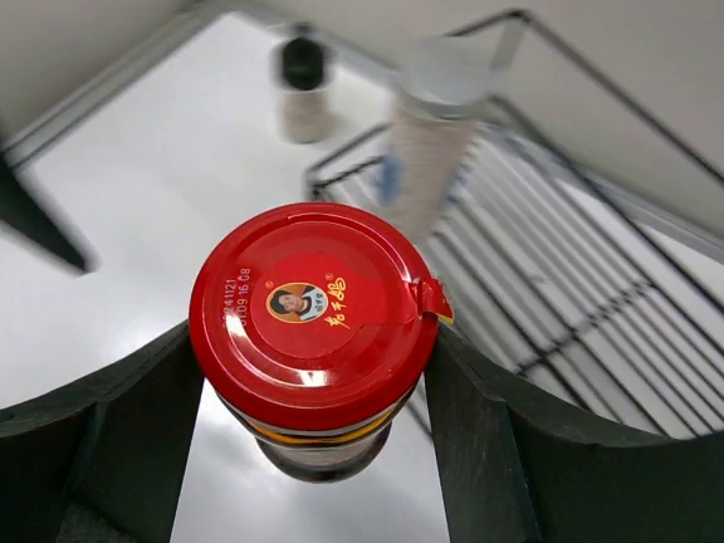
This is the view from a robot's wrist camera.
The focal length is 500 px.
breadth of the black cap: 5 centimeters
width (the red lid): 6 centimeters
